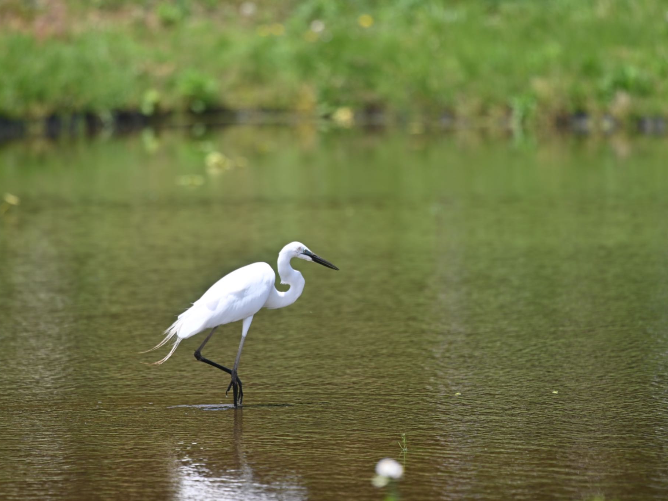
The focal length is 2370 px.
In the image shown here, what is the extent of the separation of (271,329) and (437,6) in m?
42.0

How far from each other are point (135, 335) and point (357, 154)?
2146 cm

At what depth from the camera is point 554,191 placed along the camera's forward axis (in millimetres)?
24170

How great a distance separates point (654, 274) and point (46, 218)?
312 inches

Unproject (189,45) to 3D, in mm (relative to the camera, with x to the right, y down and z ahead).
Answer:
(-3508, -4971, 57502)

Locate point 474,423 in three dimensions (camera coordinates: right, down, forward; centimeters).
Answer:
(55, 67, 921)

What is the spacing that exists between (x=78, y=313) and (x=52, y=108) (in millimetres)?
30464

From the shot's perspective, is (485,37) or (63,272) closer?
(63,272)

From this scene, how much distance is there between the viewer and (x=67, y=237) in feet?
63.6

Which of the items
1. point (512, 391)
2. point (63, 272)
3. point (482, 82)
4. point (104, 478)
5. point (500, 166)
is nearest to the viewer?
point (104, 478)

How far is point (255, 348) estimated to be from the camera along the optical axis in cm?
1219

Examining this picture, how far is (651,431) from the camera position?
29.2ft

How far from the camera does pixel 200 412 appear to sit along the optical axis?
32.1ft

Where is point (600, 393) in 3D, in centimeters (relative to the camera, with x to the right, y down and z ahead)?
(113, 61, 1006)

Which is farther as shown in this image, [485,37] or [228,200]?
[485,37]

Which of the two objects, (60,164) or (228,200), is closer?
(228,200)

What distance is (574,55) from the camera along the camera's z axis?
1607 inches

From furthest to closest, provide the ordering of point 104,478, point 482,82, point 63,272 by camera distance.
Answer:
point 482,82
point 63,272
point 104,478

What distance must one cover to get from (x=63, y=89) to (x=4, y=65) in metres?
2.93

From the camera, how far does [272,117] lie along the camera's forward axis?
52.8m

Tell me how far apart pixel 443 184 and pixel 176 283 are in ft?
35.6

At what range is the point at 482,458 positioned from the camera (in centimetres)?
832

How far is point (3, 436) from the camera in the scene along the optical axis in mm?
9016
